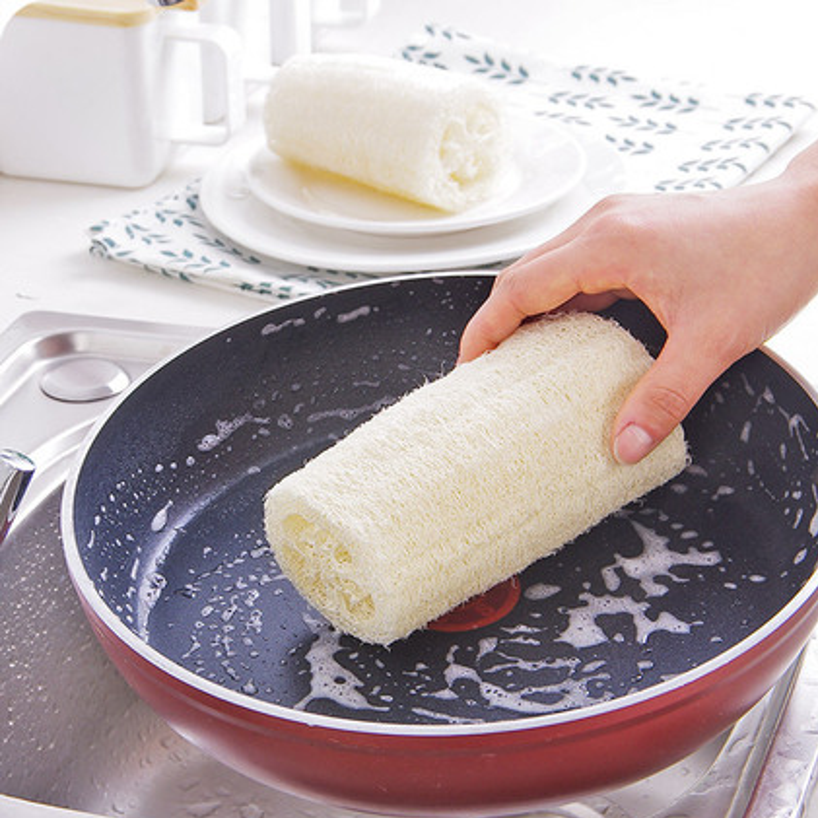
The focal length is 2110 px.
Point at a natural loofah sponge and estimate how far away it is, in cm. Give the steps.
Pixel: (465, 480)
Endpoints: (294, 581), (647, 364)
Apparent size = √((647 − 294)² + (581 − 364)²) = 414 px
True size ≈ 14.7 cm
Depth = focal length × true size ÷ apparent size = 2110 × 14.7 ÷ 414 = 74.9 cm
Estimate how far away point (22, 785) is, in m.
0.768
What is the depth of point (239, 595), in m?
0.781
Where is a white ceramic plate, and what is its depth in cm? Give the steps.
Pixel: (387, 251)
Endpoints: (212, 224), (620, 189)
Apparent size = √((620 − 212)² + (224 − 189)²) = 409 px
True size ≈ 20.7 cm
Depth = focal length × true size ÷ apparent size = 2110 × 20.7 ÷ 409 = 106.8 cm
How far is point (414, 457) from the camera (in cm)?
74.3
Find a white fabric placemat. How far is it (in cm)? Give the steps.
Pixel: (550, 90)
Endpoints: (96, 253), (807, 102)
Apparent size = √((807 − 96)² + (253 − 102)²) = 727 px
True size ≈ 41.1 cm
Depth = focal length × true size ÷ apparent size = 2110 × 41.1 ÷ 727 = 119.3 cm
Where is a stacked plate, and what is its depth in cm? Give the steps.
Pixel: (399, 224)
Endpoints: (208, 220), (620, 185)
Apparent size = √((620 − 208)² + (220 − 185)²) = 413 px
True size ≈ 21.1 cm
Depth = focal length × true size ÷ apparent size = 2110 × 21.1 ÷ 413 = 107.8 cm
